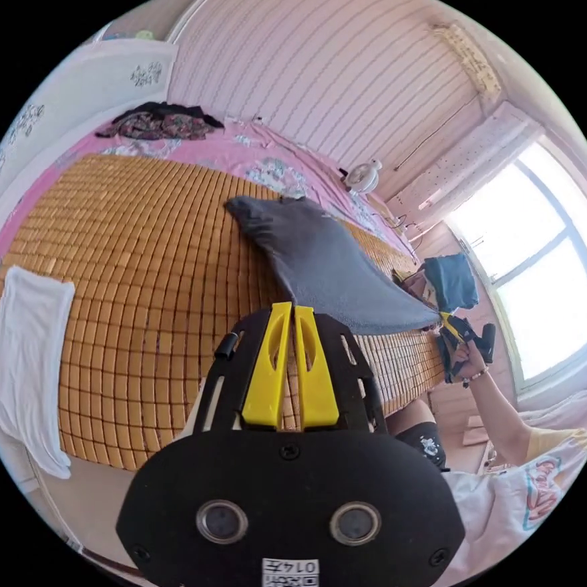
Tell me whether the spot at (325, 352) is closer to the camera than the spot at (238, 283).
1. Yes
2. No

1

Which is at a greater distance from the camera, the pink sheet near (268, 157) or the spot at (191, 191)?
1. the pink sheet near (268, 157)
2. the spot at (191, 191)

1

Identify the one closer to the camera: the spot at (452, 388) or the spot at (386, 413).
1. the spot at (386, 413)
2. the spot at (452, 388)

1

How much more distant than the spot at (261, 260) is the spot at (357, 138)?
1. 85.9 cm
2. 48.7 cm
3. 15.7 cm
4. 27.6 cm

1

